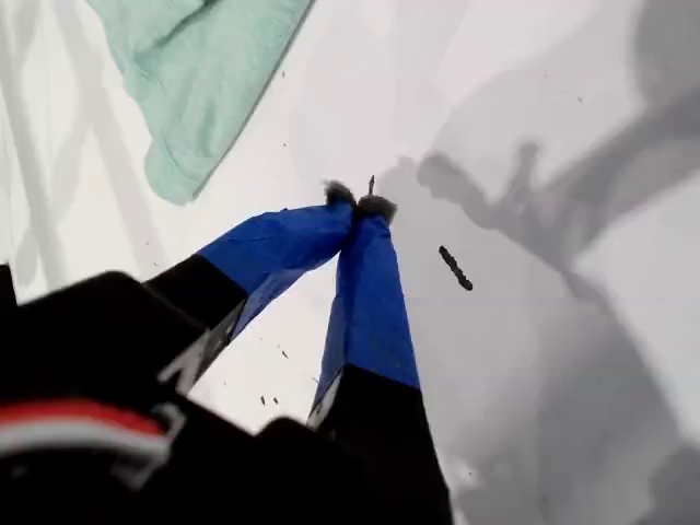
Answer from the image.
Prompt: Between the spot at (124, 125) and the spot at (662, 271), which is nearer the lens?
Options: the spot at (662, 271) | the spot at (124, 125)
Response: the spot at (662, 271)

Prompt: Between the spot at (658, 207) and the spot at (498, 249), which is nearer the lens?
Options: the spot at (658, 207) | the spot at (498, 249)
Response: the spot at (658, 207)

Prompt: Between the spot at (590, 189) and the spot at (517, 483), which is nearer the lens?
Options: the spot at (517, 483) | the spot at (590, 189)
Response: the spot at (590, 189)

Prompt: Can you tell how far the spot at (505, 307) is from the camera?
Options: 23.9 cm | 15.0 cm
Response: 15.0 cm

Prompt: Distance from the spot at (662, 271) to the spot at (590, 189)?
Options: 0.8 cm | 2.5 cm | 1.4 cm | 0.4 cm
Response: 2.5 cm

